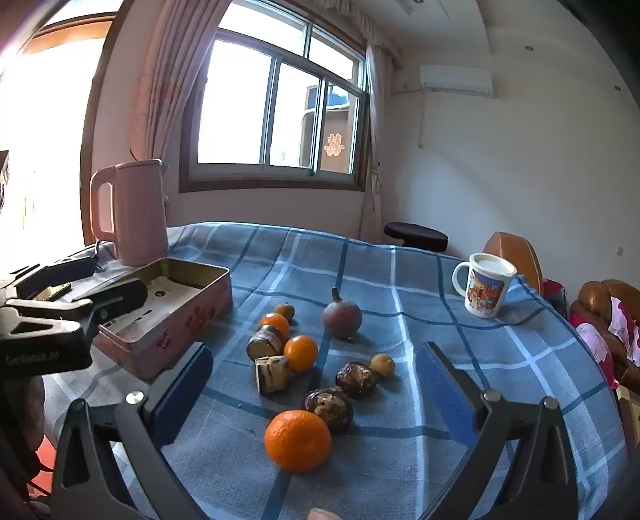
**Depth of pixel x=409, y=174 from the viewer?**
about 2.332 meters

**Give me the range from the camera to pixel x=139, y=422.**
about 0.049 meters

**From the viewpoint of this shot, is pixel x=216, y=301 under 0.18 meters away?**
no

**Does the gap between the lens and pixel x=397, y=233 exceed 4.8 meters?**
no

